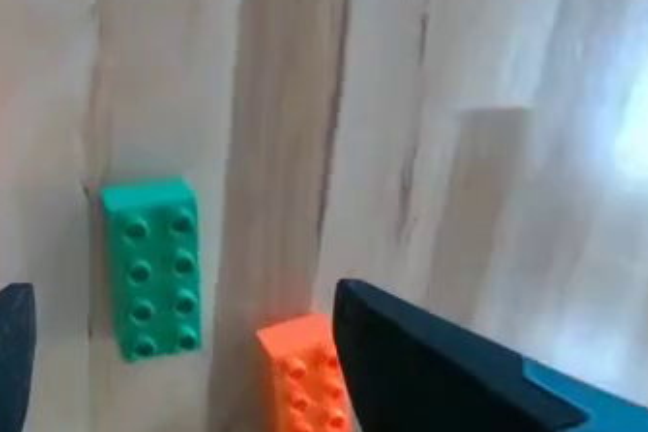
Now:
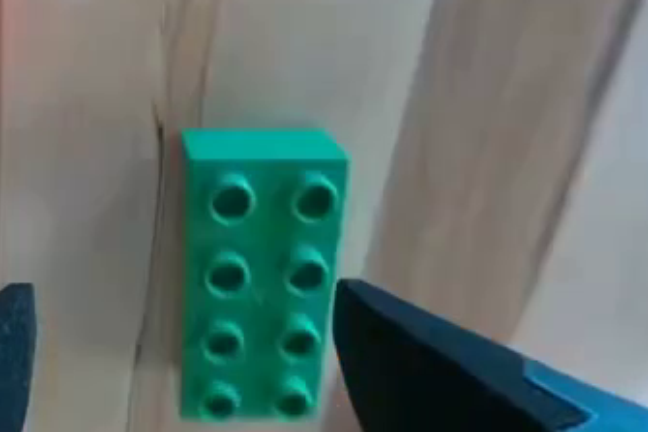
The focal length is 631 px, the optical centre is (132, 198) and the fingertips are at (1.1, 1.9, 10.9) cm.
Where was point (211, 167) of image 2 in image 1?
[121, 212]
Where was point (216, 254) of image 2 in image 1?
[131, 262]
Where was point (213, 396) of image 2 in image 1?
[140, 344]
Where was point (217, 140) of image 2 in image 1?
[122, 196]
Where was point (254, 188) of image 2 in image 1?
[147, 222]
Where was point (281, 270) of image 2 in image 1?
[169, 264]
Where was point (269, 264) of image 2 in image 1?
[162, 262]
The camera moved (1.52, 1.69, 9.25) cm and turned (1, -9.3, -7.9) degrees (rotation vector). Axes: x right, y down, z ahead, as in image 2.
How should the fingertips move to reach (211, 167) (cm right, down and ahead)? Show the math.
Same point in image 1: (121, 212)
Lens distortion: small
Without the rotation = (121, 212) rotated by (-1, 9.3, 7.9) degrees = (221, 229)
Parallax in y = 229 − 167 = 62 px
Pixels from centre = 229 − 198 = 31 px
Depth = (focal length × move down − pixels from centre × move ahead) / parallax = (631 × 1.69 − 31 × 9.25) / 62 = (1066.39 − 286.75) / 62 = 779.64 / 62 = 12.6 cm
Right of the camera = (x − centre x) × depth / focal length = (211 − 132) × 12.6 / 631 = 1.6 cm
Down from the camera = (y − centre y) × depth / focal length = (167 − 198) × 12.6 / 631 = -0.6 cm
Offset = (right, down, depth) − fingertips = (1.6, -0.6, 12.6) − (1.1, 1.9, 10.9) = (0.5, -2.5, 1.7) cm
Between the fingers? no
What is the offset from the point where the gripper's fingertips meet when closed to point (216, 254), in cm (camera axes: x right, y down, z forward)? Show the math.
Same point in image 1: (131, 262)
Lens distortion: small
Without the rotation = (131, 262) rotated by (-1, 9.3, 7.9) degrees = (224, 280)
Parallax in y = 280 − 254 = 26 px
Pixels from centre = 280 − 198 = 82 px
Depth = (focal length × move down − pixels from centre × move ahead) / parallax = (631 × 1.69 − 82 × 9.25) / 26 = (1066.39 − 758.5) / 26 = 307.89 / 26 = 11.8 cm
Right of the camera = (x − centre x) × depth / focal length = (216 − 132) × 11.8 / 631 = 1.6 cm
Down from the camera = (y − centre y) × depth / focal length = (254 − 198) × 11.8 / 631 = 1.0 cm
Offset = (right, down, depth) − fingertips = (1.6, 1.0, 11.8) − (1.1, 1.9, 10.9) = (0.5, -0.9, 0.9) cm
Between the fingers? maybe
